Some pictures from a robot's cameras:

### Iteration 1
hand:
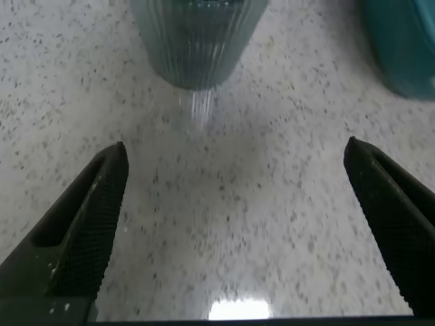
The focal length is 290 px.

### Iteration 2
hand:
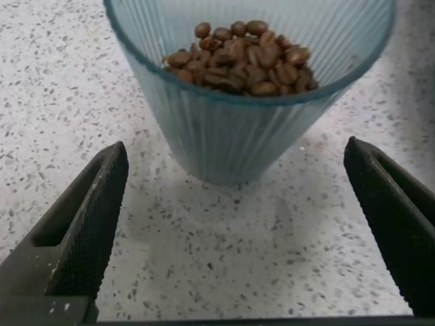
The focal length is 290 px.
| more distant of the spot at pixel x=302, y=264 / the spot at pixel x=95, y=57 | The spot at pixel x=95, y=57 |
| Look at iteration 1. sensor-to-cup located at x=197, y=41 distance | 5.9 inches |
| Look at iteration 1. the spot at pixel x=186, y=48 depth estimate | 6.2 inches |
